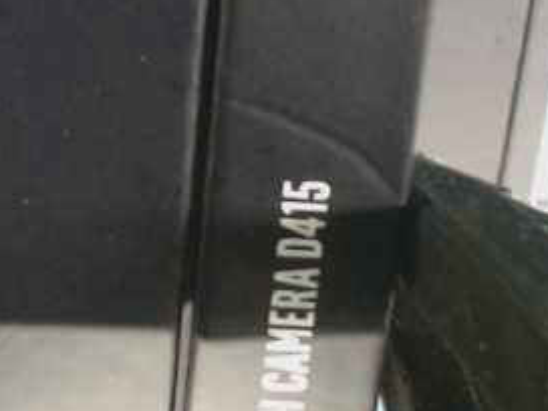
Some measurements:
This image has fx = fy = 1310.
distance from the box near (158, 33) to pixel (133, 234) is roughly 0.019 m
The 3D distance between pixel (27, 101) and pixel (105, 119) comes to 0.007 m.
The box near (158, 33) sits 0.113 m from the camera.
Pixel (377, 81) lies at roughly 0.116 m from the camera.
From the viewpoint of this photo, pixel (7, 186) is 0.118 m away.
The distance between the camera and pixel (27, 101) comes out to 0.115 m.
Between pixel (196, 299) and pixel (377, 81), the distance is 0.027 m.
